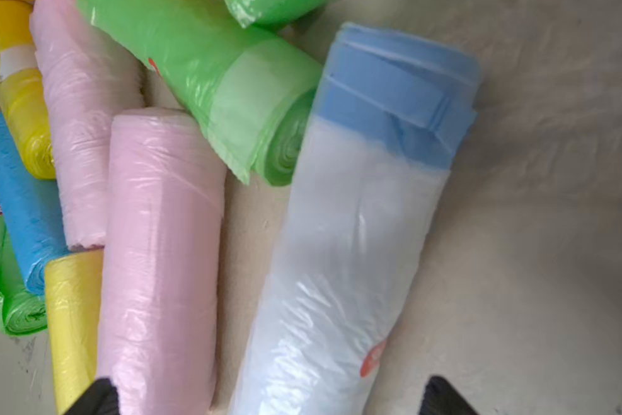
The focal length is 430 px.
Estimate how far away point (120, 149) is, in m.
0.18
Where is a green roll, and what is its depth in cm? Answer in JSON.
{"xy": [239, 77], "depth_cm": 15.0}
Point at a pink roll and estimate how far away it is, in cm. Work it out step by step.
Location: (167, 169)
Edges: (103, 285), (215, 291)
Apparent size = √((215 − 103)² + (291 − 285)²) = 112 px
Physical size ≈ 4.9 cm
Depth = focal length × physical size / apparent size = 430 × 4.9 / 112 = 18.8 cm
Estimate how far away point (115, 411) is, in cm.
9.4
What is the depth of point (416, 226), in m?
0.12
